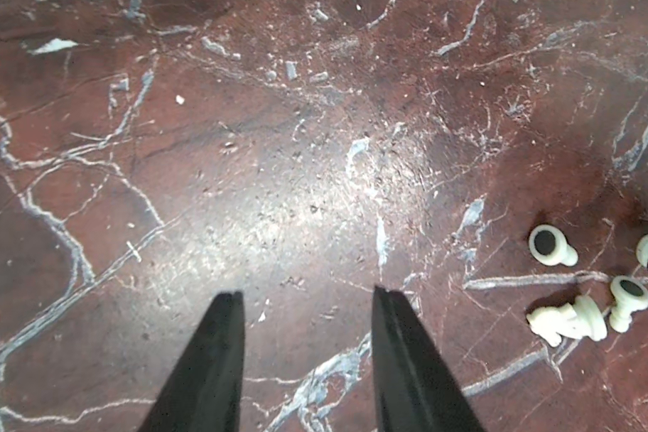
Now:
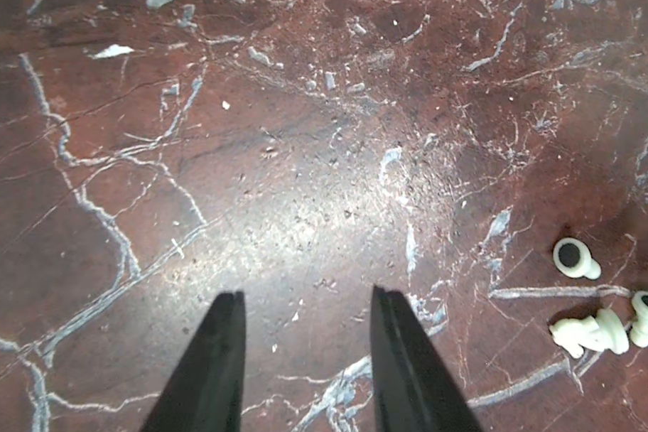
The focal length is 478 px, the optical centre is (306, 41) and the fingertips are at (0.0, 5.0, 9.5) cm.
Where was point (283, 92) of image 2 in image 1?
[241, 83]
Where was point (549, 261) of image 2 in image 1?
[525, 249]
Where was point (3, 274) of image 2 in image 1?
out of view
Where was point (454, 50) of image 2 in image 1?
[421, 35]
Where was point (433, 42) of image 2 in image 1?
[399, 27]
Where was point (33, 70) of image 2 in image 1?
out of view
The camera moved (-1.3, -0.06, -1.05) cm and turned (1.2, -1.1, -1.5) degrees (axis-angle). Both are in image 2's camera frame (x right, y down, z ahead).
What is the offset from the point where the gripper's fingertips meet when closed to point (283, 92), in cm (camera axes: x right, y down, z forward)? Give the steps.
Match in image 1: (241, 83)
Lens distortion: small
With the camera's turn undone = (241, 83) rotated by (-1.2, 1.1, 1.5) degrees = (249, 91)
Disparity in x = 249 - 283 = -34 px
Pixels from centre = 249 - 306 = -57 px
Depth = (focal length * move right - pixels from centre * move ahead) / disparity = (478 * (-1.3) - (-57) * (-1.05)) / (-34) = (-621.4 - 59.85) / (-34) = -681.25 / (-34) = 20.0 cm
Right of the camera = (x - centre x) * depth / focal length = (283 - 306) * 20.0 / 478 = -1.0 cm
Down from the camera = (y - centre y) * depth / focal length = (92 - 41) * 20.0 / 478 = 2.1 cm
From the fingertips = (right, down, depth) - fingertips = (-1.0, 2.1, 20.0) - (0.0, 5.0, 9.5) = (-1.0, -2.9, 10.5) cm
Between the fingers? no
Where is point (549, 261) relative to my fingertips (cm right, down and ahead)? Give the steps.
Match in image 1: (525, 249)
Lens distortion: small
With the camera's turn undone = (525, 249) rotated by (-1.2, 1.1, 1.5) degrees = (533, 269)
Disparity in x = 533 - 549 = -16 px
Pixels from centre = 533 - 306 = 227 px
Depth = (focal length * move right - pixels from centre * move ahead) / disparity = (478 * (-1.3) - 227 * (-1.05)) / (-16) = (-621.4 - (-238.35)) / (-16) = -383.05 / (-16) = 23.9 cm
Right of the camera ≈ 12.2 cm
Down from the camera ≈ 10.3 cm
From the fingertips = (right, down, depth) - fingertips = (12.2, 10.3, 23.9) - (0.0, 5.0, 9.5) = (12.2, 5.3, 14.4) cm
Between the fingers? no
